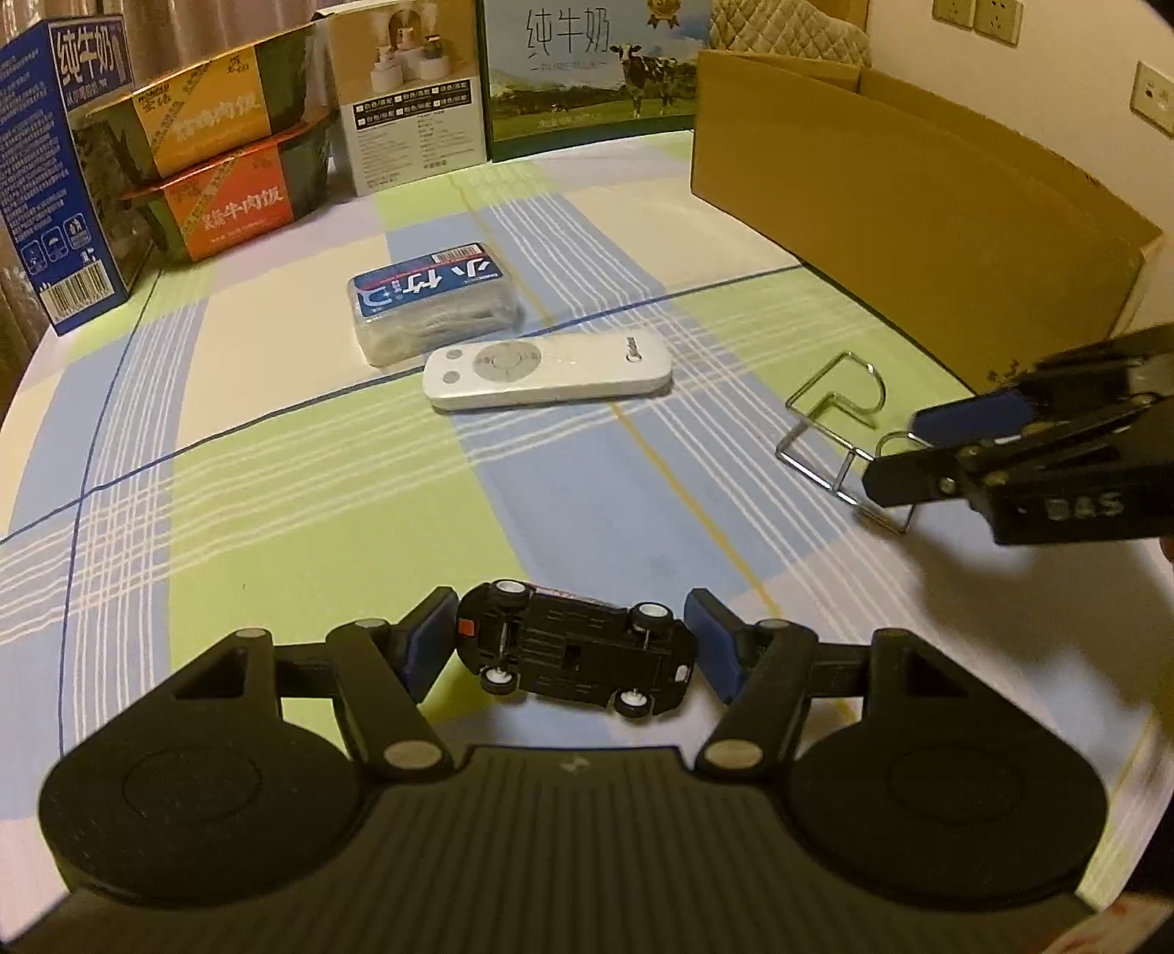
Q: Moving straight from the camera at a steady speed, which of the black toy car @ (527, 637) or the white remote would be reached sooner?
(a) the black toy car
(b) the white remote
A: (a)
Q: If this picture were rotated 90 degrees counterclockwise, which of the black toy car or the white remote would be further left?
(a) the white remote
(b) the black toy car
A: (a)
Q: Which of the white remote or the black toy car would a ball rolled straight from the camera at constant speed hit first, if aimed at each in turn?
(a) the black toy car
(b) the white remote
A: (a)
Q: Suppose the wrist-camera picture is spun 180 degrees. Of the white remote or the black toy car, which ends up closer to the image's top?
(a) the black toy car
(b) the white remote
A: (a)
